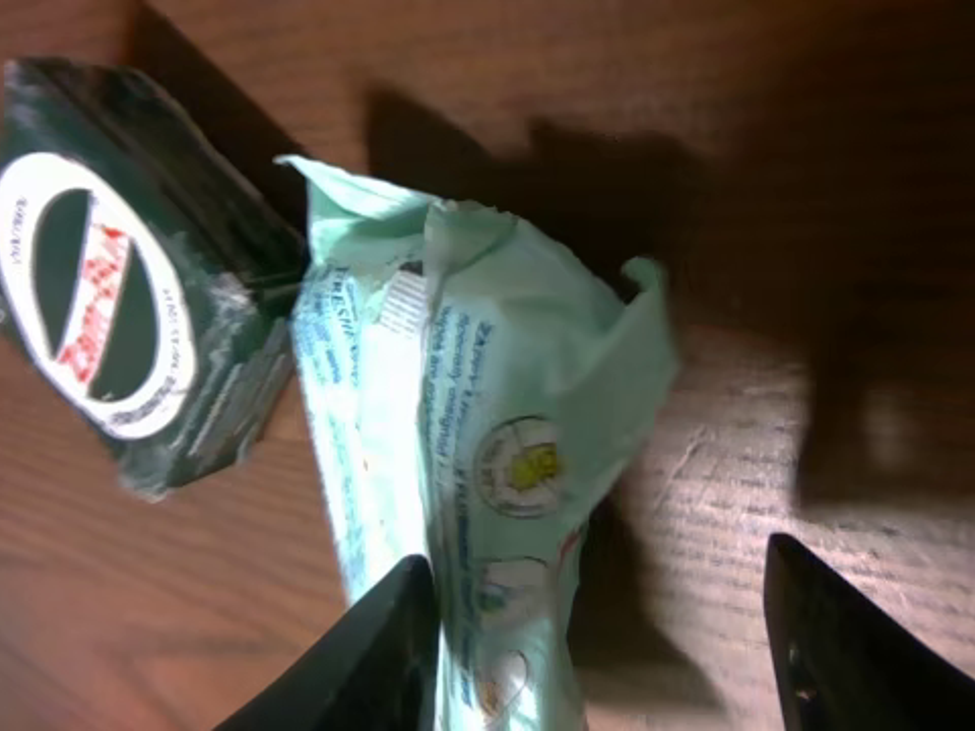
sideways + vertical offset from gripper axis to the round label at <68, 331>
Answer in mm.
left 104; up 22

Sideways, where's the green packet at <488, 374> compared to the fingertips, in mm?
left 11

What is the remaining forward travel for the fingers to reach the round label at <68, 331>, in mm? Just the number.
50

